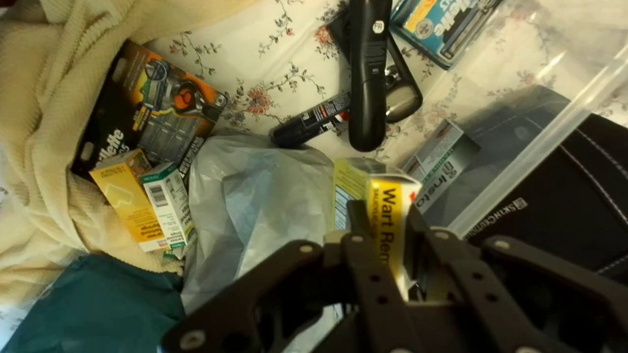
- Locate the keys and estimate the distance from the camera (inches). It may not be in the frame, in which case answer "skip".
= skip
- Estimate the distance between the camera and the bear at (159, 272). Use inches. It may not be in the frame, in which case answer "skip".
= skip
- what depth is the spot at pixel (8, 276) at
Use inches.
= 21.1
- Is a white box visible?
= Yes
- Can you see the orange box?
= Yes
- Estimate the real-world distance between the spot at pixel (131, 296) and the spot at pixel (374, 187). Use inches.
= 17.6
